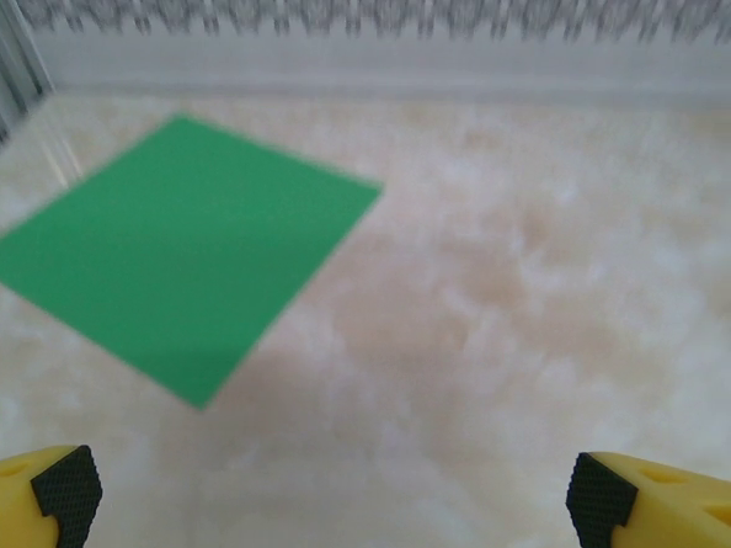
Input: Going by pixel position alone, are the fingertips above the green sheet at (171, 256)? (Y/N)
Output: N
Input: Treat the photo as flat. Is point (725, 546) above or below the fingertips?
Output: below
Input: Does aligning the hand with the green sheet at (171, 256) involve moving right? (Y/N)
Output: N
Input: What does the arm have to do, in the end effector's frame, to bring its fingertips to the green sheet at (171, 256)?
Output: left: 9.7 cm, down: 3.4 cm, forward: 20.3 cm
